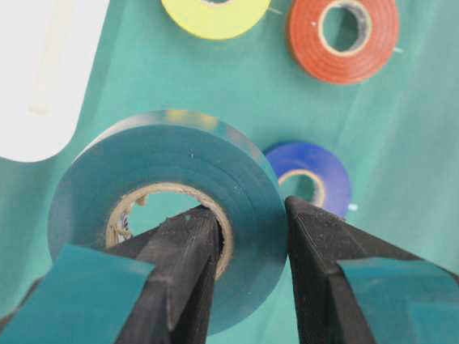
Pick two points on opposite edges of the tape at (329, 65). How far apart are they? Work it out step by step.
Actual size: about 7.4 cm
Edge pixels: (289, 42), (396, 42)
Size in the image = 396 - 289 = 107 px
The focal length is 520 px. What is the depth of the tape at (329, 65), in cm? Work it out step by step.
Depth = focal length * actual size / size in the image = 520 * 7.4 / 107 = 36.0 cm
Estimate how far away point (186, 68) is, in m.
0.360
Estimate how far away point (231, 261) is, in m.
0.155
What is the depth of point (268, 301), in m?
0.407
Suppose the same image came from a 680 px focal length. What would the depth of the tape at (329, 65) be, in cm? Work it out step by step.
Depth = focal length * actual size / size in the image = 680 * 7.4 / 107 = 47.0 cm
